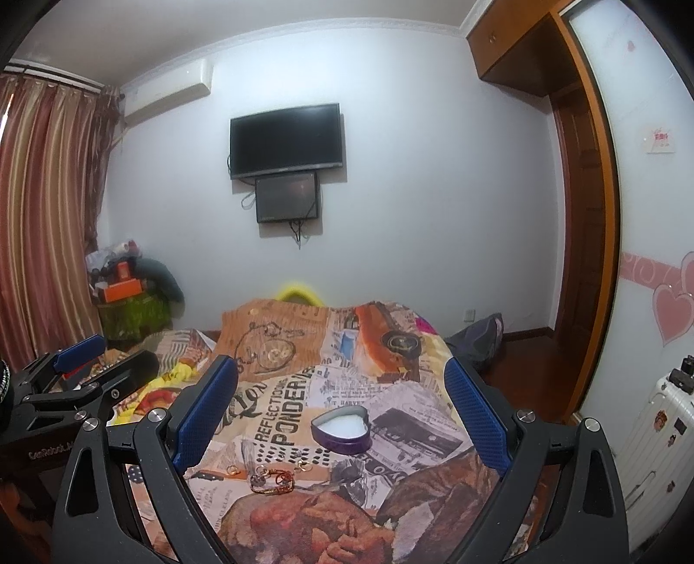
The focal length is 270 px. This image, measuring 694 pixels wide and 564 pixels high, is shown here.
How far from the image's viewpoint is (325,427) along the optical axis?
409 millimetres

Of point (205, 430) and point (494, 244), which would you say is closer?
point (205, 430)

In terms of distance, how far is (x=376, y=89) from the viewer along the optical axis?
4.644 ft

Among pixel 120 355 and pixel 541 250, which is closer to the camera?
pixel 120 355

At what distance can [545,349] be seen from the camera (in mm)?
1596

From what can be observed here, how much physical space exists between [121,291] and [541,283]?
3.042 m

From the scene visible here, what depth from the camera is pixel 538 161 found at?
4.786 ft

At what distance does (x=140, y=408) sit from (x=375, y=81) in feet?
6.712

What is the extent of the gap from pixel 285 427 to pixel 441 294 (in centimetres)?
155.3

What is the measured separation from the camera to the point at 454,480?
258 millimetres

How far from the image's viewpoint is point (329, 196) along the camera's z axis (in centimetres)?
160.9

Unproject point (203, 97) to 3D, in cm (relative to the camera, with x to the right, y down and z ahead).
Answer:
(-100.4, -142.3, 144.2)

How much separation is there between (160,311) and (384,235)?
1653mm

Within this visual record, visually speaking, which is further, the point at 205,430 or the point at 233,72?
the point at 233,72

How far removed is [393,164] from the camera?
5.063 ft

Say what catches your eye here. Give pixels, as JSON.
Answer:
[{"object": "small gold ring", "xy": [233, 470]}, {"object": "white suitcase", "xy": [659, 434]}]

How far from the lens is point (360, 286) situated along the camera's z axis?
68.61 inches

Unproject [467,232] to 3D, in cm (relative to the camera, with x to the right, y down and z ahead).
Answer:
(87.2, -37.1, 162.9)
